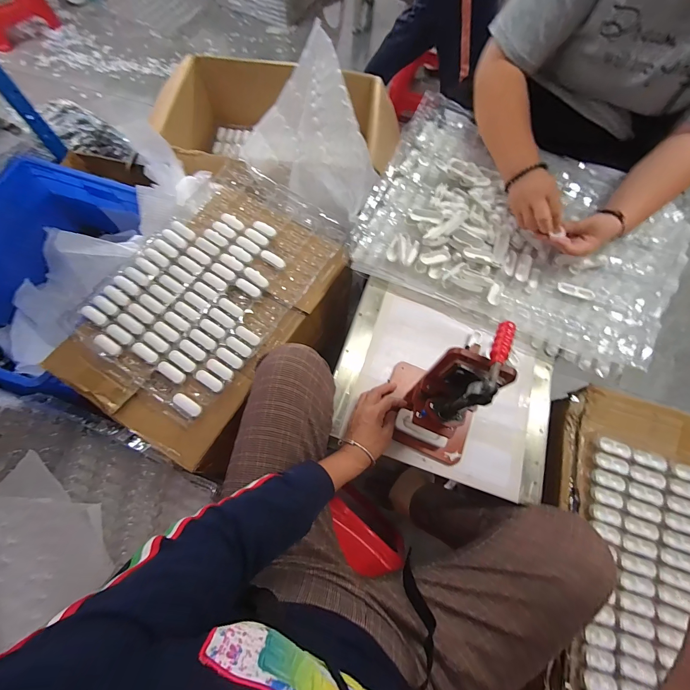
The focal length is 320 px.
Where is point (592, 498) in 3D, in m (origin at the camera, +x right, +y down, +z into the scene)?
(0.452, 0.280, 0.589)

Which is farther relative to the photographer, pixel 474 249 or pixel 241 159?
pixel 241 159

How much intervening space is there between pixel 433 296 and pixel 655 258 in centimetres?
43.8

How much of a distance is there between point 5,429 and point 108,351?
273 millimetres

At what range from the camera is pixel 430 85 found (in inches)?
68.38

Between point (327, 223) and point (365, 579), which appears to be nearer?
point (365, 579)

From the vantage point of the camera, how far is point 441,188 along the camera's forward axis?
68.1 centimetres

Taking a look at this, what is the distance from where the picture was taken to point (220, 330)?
2.332 feet

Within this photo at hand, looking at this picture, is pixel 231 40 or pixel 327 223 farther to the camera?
pixel 231 40

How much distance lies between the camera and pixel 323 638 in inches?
13.53

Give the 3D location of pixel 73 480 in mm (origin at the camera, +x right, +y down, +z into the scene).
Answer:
(-567, 284, 673)

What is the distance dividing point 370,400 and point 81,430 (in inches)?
23.71

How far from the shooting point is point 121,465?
0.647m

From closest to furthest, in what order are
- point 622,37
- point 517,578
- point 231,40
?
point 517,578 < point 622,37 < point 231,40

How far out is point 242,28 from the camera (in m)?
1.852

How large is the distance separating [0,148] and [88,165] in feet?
0.828

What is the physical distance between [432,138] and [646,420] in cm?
73.9

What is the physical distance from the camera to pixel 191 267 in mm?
754

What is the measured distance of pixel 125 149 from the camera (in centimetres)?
121.9

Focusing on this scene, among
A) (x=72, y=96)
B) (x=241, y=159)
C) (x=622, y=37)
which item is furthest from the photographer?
(x=72, y=96)

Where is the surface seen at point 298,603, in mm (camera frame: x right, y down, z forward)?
(-52, 292, 364)

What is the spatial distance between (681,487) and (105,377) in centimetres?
115.0

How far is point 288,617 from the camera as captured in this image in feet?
1.140
